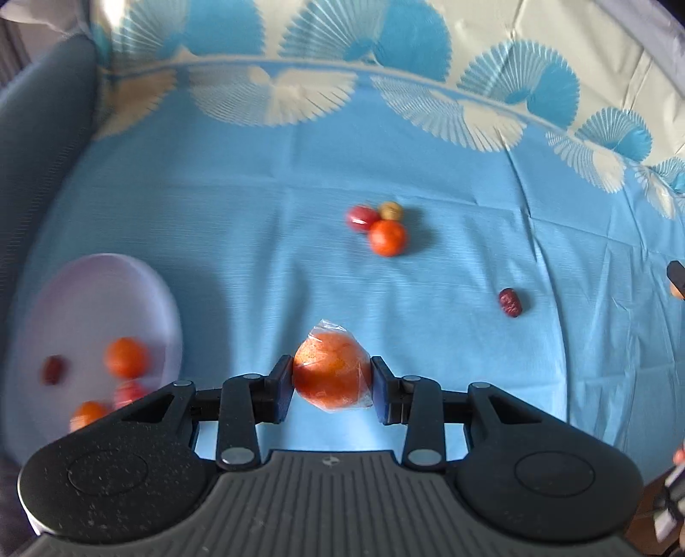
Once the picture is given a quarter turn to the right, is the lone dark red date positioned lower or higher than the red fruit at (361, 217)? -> Lower.
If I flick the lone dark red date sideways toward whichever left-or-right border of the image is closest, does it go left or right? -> Right.
